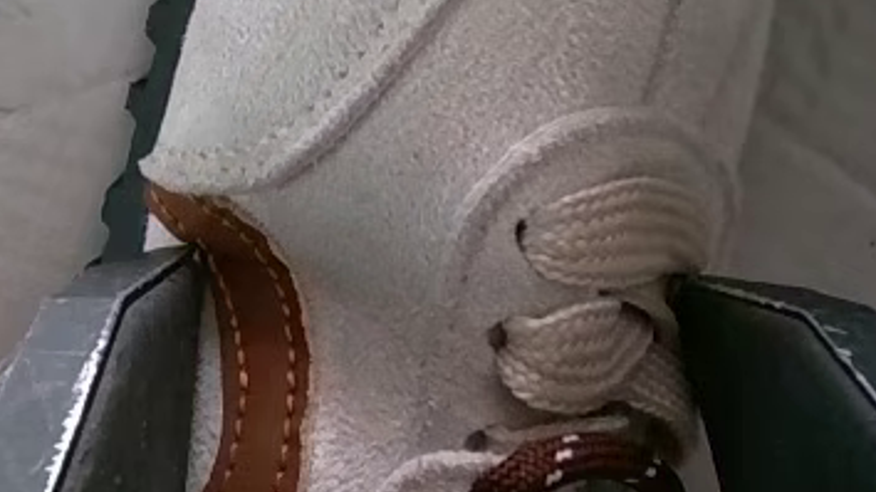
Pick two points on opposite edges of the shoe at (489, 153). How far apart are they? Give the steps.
Actual size ≈ 5.8 cm
Opposite edges: (171, 99), (734, 196)
Size in pixels = √((734 − 171)² + (196 − 99)²) = 571 px
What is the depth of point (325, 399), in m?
0.093
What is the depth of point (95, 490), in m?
0.066
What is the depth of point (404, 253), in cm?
8.9
